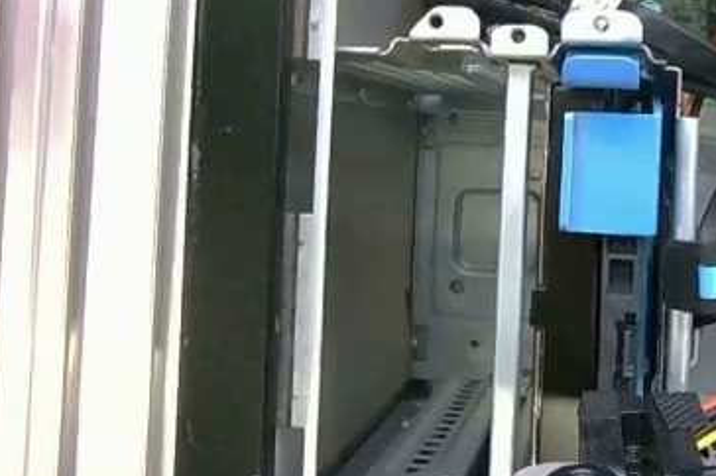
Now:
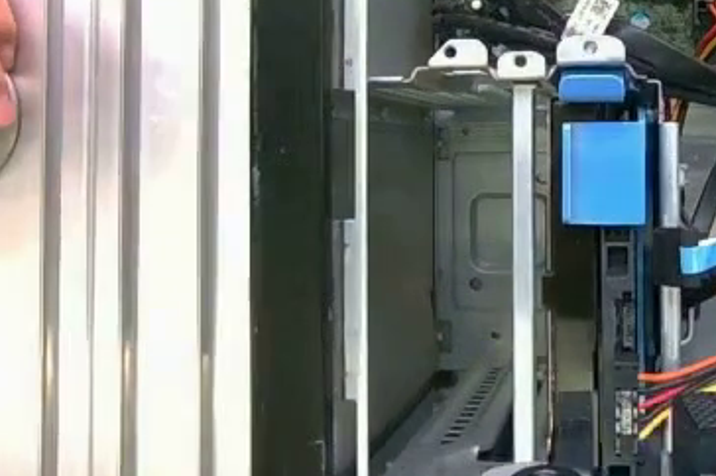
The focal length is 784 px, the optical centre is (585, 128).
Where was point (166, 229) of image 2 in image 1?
[121, 210]
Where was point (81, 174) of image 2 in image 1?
[30, 144]
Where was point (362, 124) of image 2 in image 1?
[327, 100]
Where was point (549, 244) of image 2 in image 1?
[542, 252]
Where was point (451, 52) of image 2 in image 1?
[437, 21]
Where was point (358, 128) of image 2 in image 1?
[322, 104]
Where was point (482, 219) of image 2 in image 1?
[467, 216]
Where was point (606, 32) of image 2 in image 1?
[619, 10]
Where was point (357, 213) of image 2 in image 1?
[315, 205]
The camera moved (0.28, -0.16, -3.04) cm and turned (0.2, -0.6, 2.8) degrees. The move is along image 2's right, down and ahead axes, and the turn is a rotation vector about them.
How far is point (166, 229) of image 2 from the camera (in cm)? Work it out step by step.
Same point in image 1: (121, 210)
Lens distortion: small
With the camera's turn undone = (121, 210) rotated by (-0.2, 0.6, -2.8) degrees = (136, 235)
Shift in x = 136 - 166 = -30 px
Pixels from centre = 136 - 585 = -449 px
Depth = (focal length × move right - pixels from centre × move ahead) / shift = (784 × 0.28 - (-449) × (-3.04)) / (-30) = (219.52 - 1364.96) / (-30) = -1145.44 / (-30) = 38.2 cm
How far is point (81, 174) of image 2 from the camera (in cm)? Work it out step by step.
Same point in image 1: (30, 144)
Lens distortion: too large to triangulate
Depth by eye ≈ 37.6 cm
